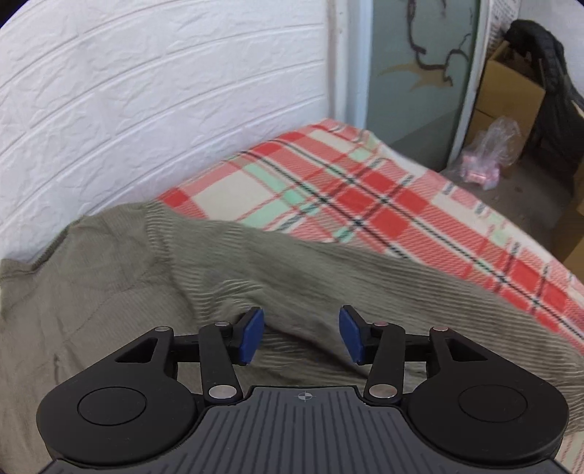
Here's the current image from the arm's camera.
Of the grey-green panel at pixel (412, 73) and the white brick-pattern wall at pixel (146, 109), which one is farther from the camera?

grey-green panel

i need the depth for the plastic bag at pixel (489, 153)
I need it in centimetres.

97.5

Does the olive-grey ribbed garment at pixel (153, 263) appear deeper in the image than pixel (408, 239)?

no

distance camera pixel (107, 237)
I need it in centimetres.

24.2

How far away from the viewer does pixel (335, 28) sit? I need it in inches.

14.4

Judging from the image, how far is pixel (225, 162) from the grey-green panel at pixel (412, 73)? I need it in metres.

0.578

